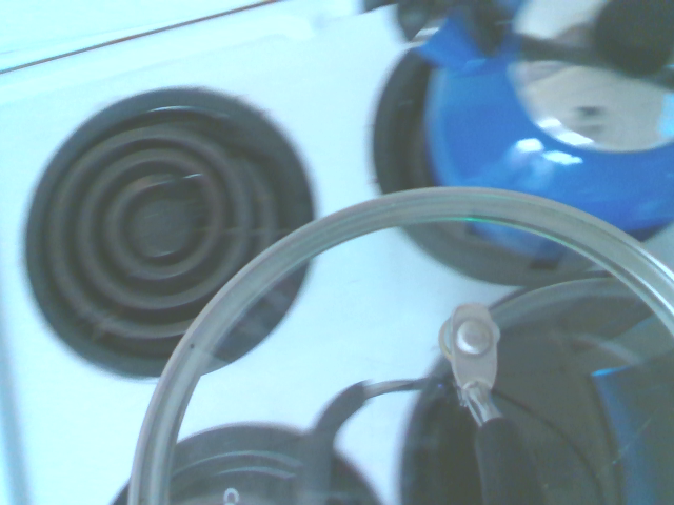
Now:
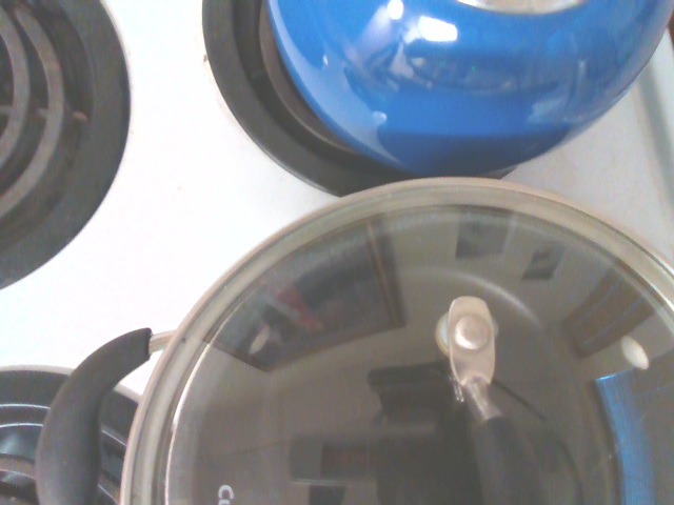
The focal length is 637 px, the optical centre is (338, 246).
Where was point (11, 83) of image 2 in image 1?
[235, 211]
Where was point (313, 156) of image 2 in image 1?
[458, 249]
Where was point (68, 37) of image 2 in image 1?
[274, 175]
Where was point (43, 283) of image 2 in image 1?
[261, 357]
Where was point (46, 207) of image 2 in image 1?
[263, 300]
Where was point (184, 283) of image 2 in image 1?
[364, 353]
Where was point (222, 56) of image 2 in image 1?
[385, 179]
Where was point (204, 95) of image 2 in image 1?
hidden
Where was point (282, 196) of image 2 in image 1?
[435, 281]
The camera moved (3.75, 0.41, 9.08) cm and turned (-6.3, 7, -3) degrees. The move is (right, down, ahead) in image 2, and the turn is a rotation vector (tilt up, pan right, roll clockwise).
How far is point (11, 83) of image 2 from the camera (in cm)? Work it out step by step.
Same point in image 1: (235, 211)
Lens distortion: small
With the camera's turn undone = (235, 211) rotated by (6.3, -7, 3) degrees = (155, 130)
Parallax in x = 155 - 11 = 144 px
Pixels from centre = 155 - 338 = -183 px
Depth = (focal length * move right - pixels from centre * move ahead) / parallax = (637 * 3.75 - (-183) * 9.08) / 144 = (2388.75 - (-1661.64)) / 144 = 4050.39 / 144 = 28.1 cm
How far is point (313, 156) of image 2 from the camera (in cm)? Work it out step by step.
Same point in image 1: (458, 249)
Lens distortion: small
With the camera's turn undone = (458, 249) rotated by (6.3, -7, 3) degrees = (381, 183)
Parallax in x = 381 - 313 = 68 px
Pixels from centre = 381 - 338 = 43 px
Depth = (focal length * move right - pixels from centre * move ahead) / parallax = (637 * 3.75 - 43 * 9.08) / 68 = (2388.75 - 390.44) / 68 = 1998.31 / 68 = 29.4 cm
